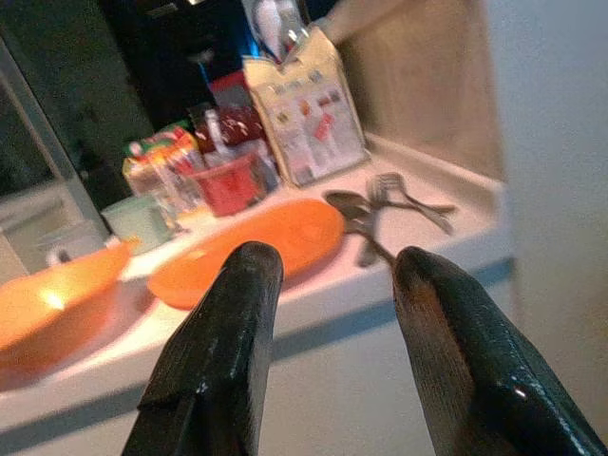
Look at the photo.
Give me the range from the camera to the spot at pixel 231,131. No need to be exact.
69 cm
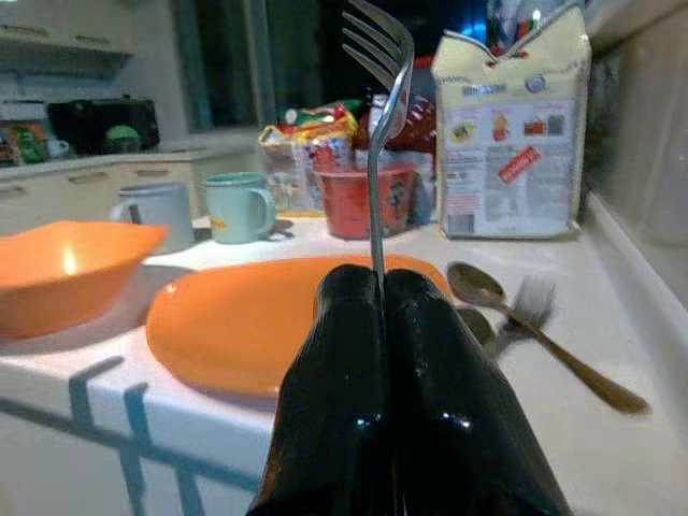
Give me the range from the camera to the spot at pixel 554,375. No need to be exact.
24 cm
